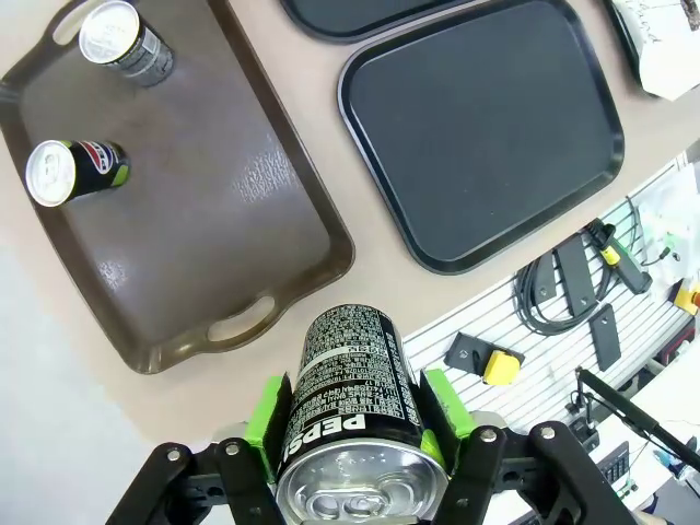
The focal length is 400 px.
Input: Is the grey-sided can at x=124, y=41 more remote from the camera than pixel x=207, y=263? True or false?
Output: false
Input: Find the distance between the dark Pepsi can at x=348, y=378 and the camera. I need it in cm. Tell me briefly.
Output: The dark Pepsi can at x=348, y=378 has a depth from the camera of 12.3 cm.
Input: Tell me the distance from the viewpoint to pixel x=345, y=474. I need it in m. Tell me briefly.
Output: The range from the camera to pixel x=345, y=474 is 0.097 m.
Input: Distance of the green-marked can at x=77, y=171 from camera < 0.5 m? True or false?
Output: true
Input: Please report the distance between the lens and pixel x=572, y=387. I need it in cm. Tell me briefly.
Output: The camera sees pixel x=572, y=387 at a depth of 73.3 cm.
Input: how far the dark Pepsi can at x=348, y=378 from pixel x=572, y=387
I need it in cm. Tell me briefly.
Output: As the crow flies, the dark Pepsi can at x=348, y=378 to pixel x=572, y=387 is 80.6 cm.
